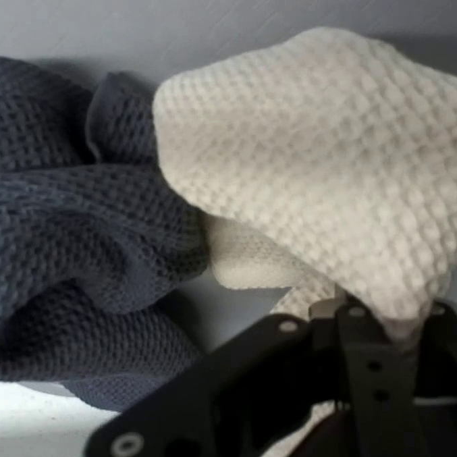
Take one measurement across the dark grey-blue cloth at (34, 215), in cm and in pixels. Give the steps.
Physical size ≈ 12.6 cm
Edges: (26, 379), (42, 69)
Size in the image = √((42 − 26)² + (379 − 69)²) = 310 px
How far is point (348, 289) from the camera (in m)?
0.13
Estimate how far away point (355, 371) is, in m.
0.10
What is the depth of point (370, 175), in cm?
11.4
